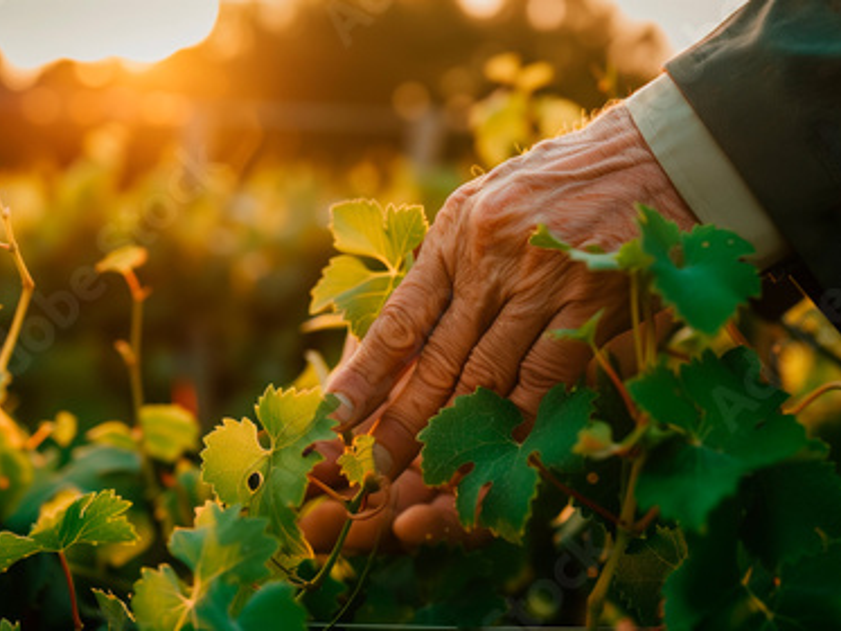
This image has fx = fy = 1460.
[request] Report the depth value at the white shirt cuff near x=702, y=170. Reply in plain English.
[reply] The z-distance from the camera to the white shirt cuff near x=702, y=170 is 58.9 centimeters.
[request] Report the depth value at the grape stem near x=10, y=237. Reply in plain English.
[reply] The z-distance from the camera to the grape stem near x=10, y=237 is 60.0 centimeters.
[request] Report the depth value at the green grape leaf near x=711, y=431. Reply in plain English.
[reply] The z-distance from the camera to the green grape leaf near x=711, y=431 is 45.1 centimeters.
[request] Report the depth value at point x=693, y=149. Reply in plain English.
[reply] The z-distance from the camera to point x=693, y=149 is 58.9 centimeters.
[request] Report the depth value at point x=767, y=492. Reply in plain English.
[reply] The z-distance from the camera to point x=767, y=492 is 46.3 centimeters.
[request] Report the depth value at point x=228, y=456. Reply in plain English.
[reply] The z-distance from the camera to point x=228, y=456 is 51.7 centimeters.
